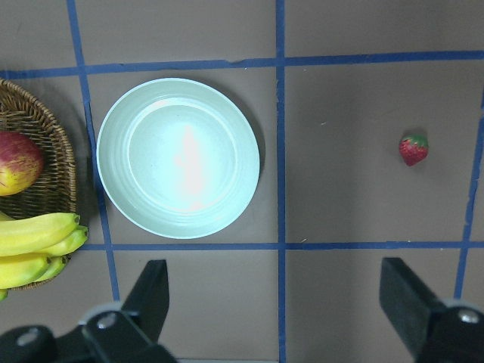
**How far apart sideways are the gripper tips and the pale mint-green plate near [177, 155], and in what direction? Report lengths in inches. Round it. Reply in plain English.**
The sideways correction needed to align the end effector with the pale mint-green plate near [177, 155] is 4 in to the left.

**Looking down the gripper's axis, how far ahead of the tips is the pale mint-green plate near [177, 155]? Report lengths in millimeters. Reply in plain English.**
The pale mint-green plate near [177, 155] lies ahead of the gripper tips, along the gripper axis, by 287 mm.

